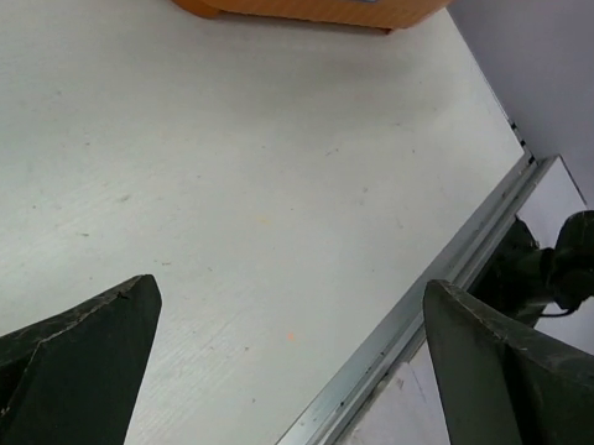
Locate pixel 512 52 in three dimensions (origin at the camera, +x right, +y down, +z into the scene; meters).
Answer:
(0.320, -0.252, 0.714)

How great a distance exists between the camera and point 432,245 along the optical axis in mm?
522

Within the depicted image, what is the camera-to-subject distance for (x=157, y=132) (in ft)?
1.213

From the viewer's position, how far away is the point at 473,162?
0.614m

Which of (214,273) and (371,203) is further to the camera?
(371,203)

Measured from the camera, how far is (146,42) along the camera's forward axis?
0.385 meters

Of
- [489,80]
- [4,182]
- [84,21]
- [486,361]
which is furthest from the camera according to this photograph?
[489,80]

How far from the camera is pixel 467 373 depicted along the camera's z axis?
0.355 ft

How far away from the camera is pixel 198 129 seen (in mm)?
391

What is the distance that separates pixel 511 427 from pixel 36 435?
8.5 cm

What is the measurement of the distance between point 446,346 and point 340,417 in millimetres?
299

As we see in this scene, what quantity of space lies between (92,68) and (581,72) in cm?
64.0

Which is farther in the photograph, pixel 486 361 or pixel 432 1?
pixel 432 1

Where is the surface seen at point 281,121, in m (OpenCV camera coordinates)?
(-0.014, -0.091, 0.445)

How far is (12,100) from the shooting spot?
0.316 m

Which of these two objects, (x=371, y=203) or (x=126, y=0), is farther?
(x=371, y=203)

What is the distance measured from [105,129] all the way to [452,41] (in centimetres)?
50.5

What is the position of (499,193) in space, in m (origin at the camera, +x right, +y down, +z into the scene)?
(0.266, -0.038, 0.633)

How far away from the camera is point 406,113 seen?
55.8 cm

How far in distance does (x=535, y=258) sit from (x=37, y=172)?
1.591 ft

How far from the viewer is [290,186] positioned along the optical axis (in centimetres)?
43.0

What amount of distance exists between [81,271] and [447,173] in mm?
420

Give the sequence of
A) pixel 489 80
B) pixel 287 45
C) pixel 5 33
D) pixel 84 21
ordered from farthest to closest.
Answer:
pixel 489 80, pixel 287 45, pixel 84 21, pixel 5 33
